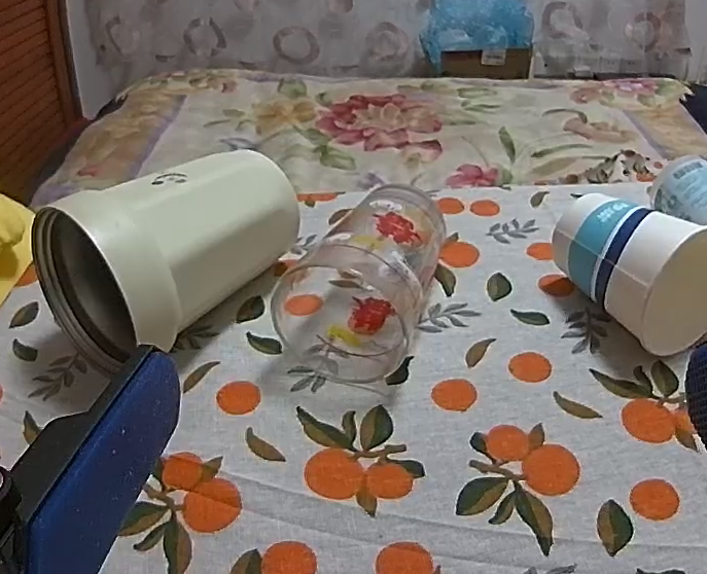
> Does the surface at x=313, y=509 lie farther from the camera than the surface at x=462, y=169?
No
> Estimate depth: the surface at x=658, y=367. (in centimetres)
28.9 centimetres
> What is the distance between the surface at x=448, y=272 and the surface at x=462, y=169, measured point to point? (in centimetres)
75.3 centimetres
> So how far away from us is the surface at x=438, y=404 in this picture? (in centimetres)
28.8 centimetres
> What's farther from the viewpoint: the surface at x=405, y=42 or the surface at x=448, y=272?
The surface at x=405, y=42
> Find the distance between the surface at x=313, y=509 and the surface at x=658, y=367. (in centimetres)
17.8 centimetres
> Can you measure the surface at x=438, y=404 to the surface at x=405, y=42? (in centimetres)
200.9 centimetres
